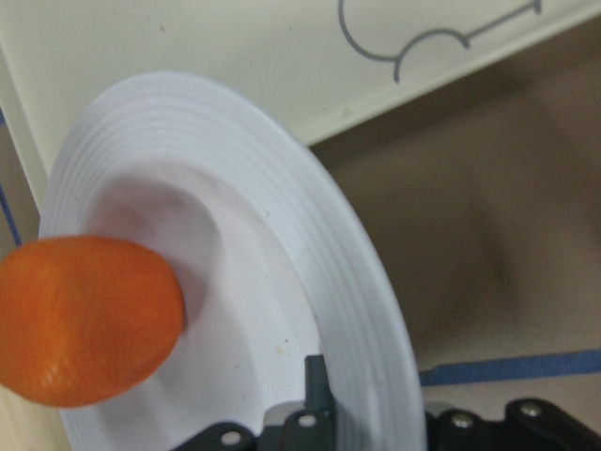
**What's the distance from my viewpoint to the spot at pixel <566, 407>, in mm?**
I'd estimate 174 mm.

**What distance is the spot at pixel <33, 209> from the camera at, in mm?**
Somewhere near 331 mm.

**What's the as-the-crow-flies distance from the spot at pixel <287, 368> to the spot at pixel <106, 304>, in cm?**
About 7.8 cm apart.

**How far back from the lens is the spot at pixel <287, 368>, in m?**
0.173 m.

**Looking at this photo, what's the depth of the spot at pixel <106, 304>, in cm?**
The depth is 17.6 cm.

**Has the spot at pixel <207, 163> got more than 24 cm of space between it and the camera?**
no

